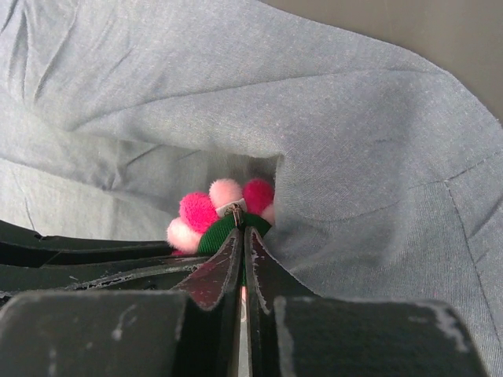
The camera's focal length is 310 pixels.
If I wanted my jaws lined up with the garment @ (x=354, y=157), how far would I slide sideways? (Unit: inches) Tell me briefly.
Around 1.7 inches right.
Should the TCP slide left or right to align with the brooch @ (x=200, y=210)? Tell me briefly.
Left, I think.
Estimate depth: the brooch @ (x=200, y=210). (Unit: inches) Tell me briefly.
The camera is 5.6 inches from the brooch @ (x=200, y=210).
